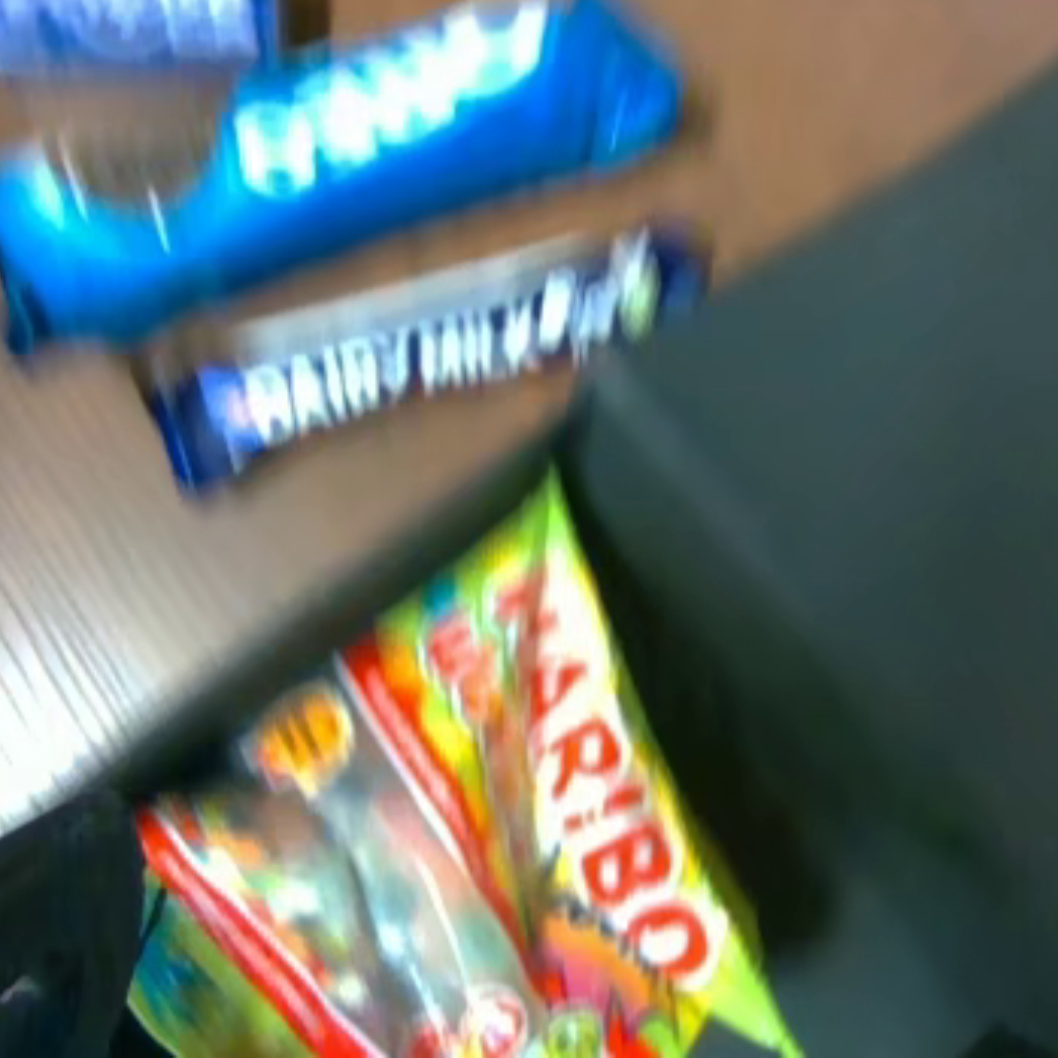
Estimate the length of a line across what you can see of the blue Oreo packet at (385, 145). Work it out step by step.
True size ≈ 17.5 cm
Edge pixels: (2, 273), (657, 55)
Apparent size = √((657 - 2)² + (273 - 55)²) = 690 px
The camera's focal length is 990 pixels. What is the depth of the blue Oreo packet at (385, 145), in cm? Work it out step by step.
Distance from the camera = focal length × true size / apparent size = 990 × 17.5 / 690 = 25.1 cm
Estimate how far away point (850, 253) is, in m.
0.261
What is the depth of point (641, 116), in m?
0.266
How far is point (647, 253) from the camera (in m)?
0.268
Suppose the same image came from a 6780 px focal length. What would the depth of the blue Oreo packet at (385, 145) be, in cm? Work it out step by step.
Distance from the camera = focal length × true size / apparent size = 6780 × 17.5 / 690 = 172.0 cm
